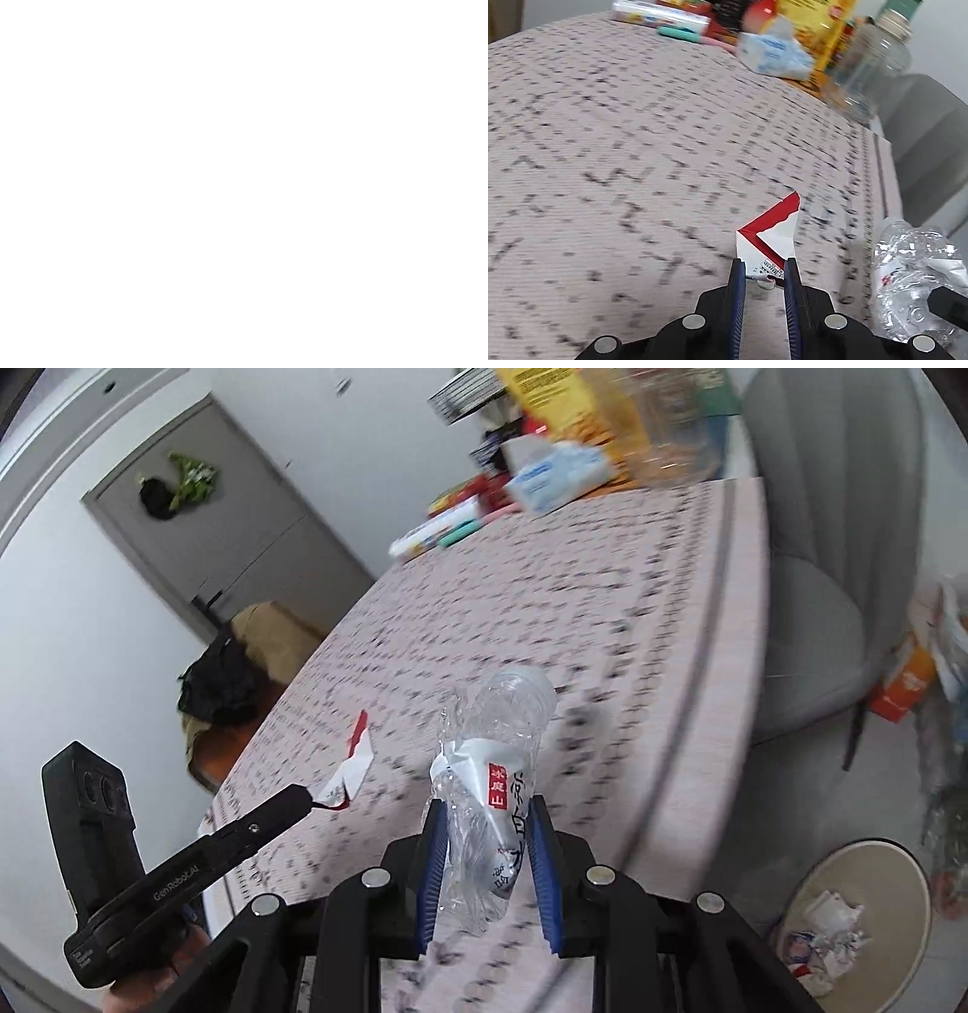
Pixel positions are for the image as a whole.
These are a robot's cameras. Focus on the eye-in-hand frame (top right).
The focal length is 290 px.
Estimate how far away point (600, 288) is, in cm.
15.1
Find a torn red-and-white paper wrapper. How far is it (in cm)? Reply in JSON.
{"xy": [770, 234], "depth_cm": 15.6}
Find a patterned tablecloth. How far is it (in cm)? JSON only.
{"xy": [574, 138], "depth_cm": 22.1}
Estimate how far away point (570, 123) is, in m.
0.231
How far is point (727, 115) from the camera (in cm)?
34.9
